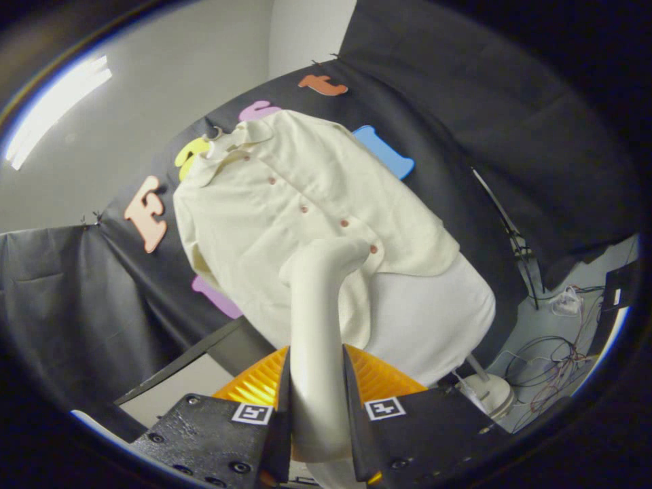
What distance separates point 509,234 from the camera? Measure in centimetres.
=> 74.9 centimeters
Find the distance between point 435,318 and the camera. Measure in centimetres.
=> 33.8 centimeters
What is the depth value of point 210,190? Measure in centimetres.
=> 42.3 centimeters
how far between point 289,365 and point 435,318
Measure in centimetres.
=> 32.3 centimeters
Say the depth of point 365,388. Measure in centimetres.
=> 8.3 centimeters
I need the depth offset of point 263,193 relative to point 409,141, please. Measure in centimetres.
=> -35.9 centimeters
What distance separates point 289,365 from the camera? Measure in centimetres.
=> 10.6 centimeters
